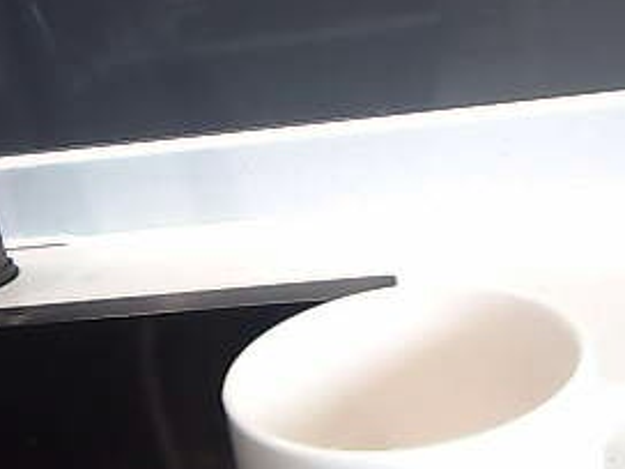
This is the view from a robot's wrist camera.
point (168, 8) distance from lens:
63.0 cm.
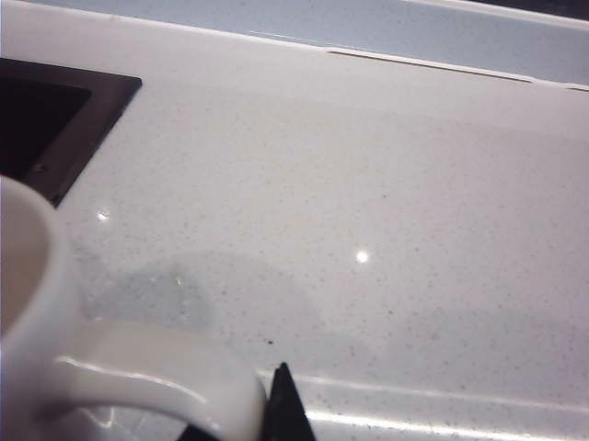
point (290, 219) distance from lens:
23.1 cm.
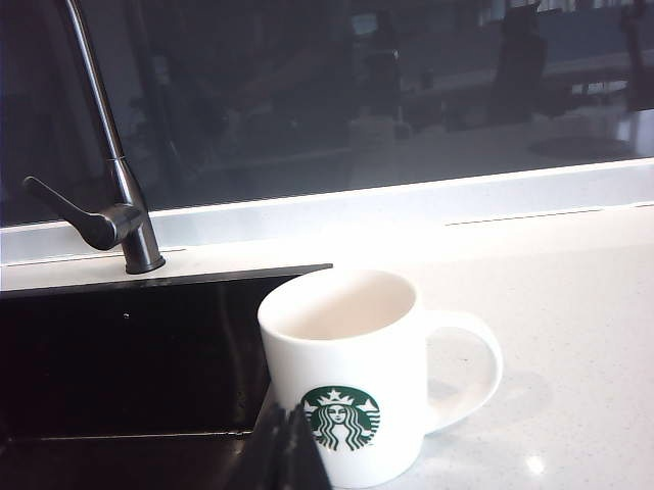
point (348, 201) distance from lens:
61.2 cm.
